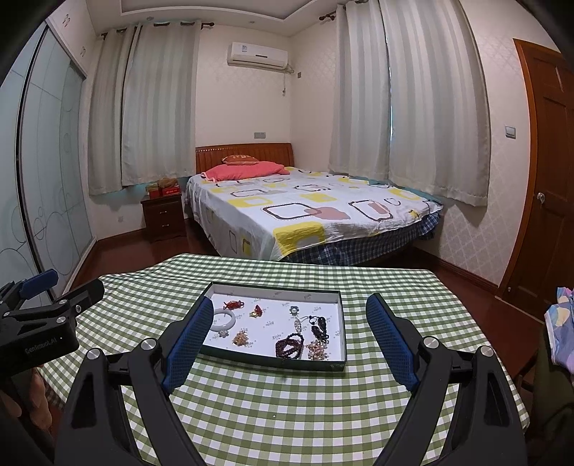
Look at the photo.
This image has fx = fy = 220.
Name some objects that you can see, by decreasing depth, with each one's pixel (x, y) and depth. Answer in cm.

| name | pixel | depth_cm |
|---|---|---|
| red pillow | [237, 159] | 232.0 |
| red pillow | [219, 173] | 219.2 |
| white air conditioner | [260, 55] | 216.8 |
| wooden nightstand | [164, 218] | 209.2 |
| gray striped curtain | [158, 126] | 190.5 |
| gray striped curtain | [361, 136] | 187.8 |
| bed | [300, 215] | 94.7 |
| red cord bracelet | [232, 305] | 50.1 |
| shallow jewelry box | [266, 316] | 47.9 |
| white bangle bracelet | [226, 327] | 43.5 |

